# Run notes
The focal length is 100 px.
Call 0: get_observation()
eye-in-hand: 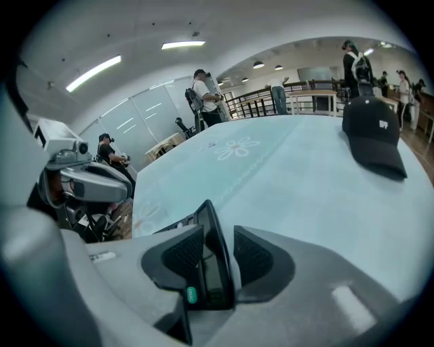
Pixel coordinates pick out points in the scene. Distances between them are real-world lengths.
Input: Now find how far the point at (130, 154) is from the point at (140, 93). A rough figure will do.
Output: 1.8 meters.
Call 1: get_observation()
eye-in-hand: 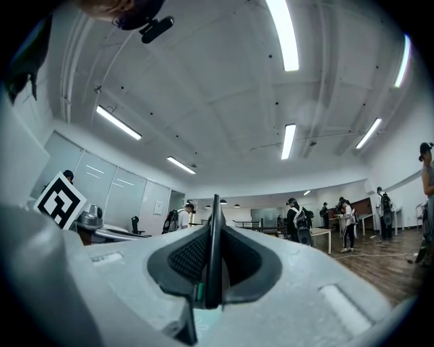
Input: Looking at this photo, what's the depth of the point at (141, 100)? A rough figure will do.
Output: 1.8 meters.
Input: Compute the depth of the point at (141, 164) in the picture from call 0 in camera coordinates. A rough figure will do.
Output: 2.6 meters.
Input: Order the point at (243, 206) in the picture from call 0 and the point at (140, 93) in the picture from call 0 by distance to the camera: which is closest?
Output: The point at (243, 206) in the picture from call 0.
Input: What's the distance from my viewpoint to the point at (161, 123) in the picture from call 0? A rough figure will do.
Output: 2.7 meters.
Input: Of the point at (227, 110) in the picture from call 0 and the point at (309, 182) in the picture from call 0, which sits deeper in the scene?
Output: The point at (227, 110) in the picture from call 0.
